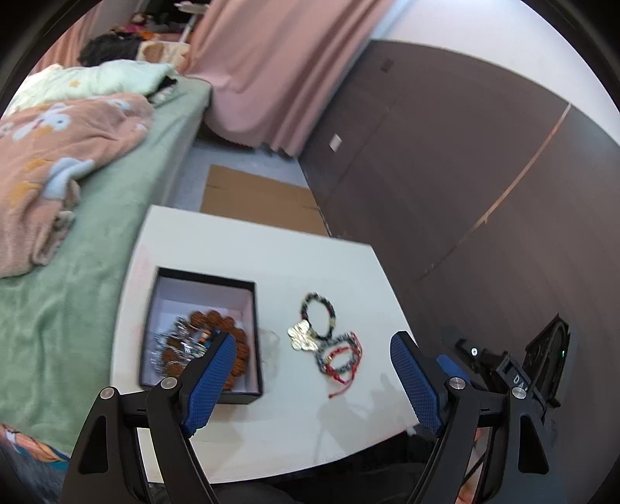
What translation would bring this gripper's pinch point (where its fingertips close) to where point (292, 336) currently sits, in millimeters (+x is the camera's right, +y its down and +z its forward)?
(-24, 49, 160)

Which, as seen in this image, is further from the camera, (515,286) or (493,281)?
(493,281)

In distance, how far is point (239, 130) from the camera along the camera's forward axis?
1.296 m

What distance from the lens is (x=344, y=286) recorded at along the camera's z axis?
0.394 meters

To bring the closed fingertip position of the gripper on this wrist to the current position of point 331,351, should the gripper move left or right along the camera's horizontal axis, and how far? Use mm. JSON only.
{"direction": "right", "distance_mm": 26}

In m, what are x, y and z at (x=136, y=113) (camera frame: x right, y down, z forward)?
(-0.457, -0.407, 0.391)

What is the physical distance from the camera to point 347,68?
1.184 metres

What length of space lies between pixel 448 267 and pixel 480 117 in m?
0.561

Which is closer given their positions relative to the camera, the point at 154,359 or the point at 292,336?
the point at 154,359

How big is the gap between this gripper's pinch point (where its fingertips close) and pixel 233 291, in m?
0.138

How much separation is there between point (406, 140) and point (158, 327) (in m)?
1.053

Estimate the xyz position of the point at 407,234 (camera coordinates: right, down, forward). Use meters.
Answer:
(0.357, -0.130, 0.840)

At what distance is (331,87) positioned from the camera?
49.81 inches

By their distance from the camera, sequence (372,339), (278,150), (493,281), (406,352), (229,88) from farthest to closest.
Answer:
(278,150), (229,88), (493,281), (372,339), (406,352)

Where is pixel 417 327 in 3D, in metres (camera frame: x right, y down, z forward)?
(0.366, 0.202, 0.753)

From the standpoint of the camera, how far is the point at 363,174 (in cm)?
108.5

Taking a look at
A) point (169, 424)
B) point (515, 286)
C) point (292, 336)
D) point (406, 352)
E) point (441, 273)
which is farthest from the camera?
point (441, 273)

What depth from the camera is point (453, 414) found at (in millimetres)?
55

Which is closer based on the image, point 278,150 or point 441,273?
point 441,273

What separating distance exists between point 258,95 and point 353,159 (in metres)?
0.746

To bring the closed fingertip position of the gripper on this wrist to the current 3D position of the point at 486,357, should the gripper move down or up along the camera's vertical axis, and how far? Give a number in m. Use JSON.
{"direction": "down", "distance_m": 0.034}

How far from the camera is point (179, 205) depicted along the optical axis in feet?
3.045

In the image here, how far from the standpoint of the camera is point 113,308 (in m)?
0.199

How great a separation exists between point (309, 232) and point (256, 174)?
21.24 inches

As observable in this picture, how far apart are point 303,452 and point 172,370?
0.156 m

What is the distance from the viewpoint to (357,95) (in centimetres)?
115.5

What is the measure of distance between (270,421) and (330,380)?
0.307 ft
